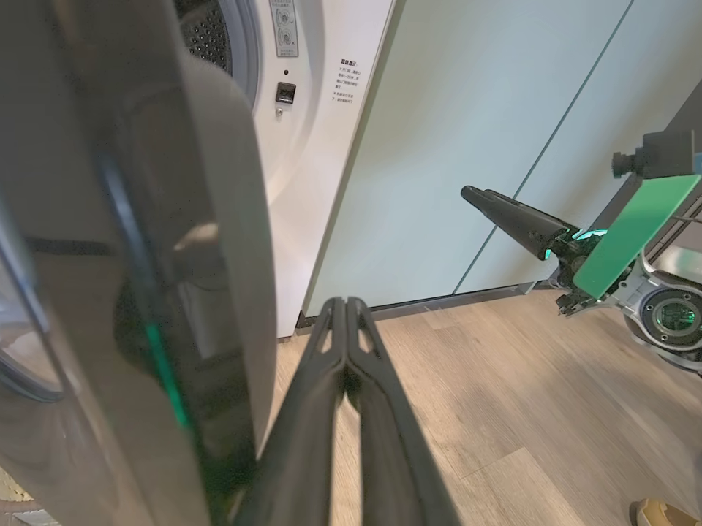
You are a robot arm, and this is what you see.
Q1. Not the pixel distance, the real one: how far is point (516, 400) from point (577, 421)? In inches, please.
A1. 6.1 inches

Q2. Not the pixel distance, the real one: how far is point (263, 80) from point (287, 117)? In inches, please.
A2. 1.9 inches

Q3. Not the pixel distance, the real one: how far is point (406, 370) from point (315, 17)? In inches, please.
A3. 27.3 inches

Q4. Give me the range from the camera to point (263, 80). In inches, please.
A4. 14.5 inches

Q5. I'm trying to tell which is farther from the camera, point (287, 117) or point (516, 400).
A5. Point (516, 400)

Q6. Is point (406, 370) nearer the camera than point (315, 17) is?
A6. No

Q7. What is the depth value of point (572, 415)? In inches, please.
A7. 33.5 inches

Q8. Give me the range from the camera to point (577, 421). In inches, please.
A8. 32.9 inches

